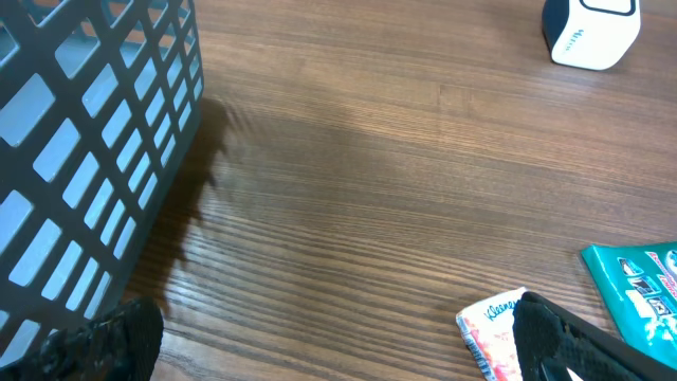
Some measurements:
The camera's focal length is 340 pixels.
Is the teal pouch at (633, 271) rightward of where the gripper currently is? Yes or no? yes
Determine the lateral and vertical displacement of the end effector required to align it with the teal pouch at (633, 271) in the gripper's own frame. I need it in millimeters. 242 mm to the right, 110 mm down
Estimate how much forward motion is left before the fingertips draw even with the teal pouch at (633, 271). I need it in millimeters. ~152 mm
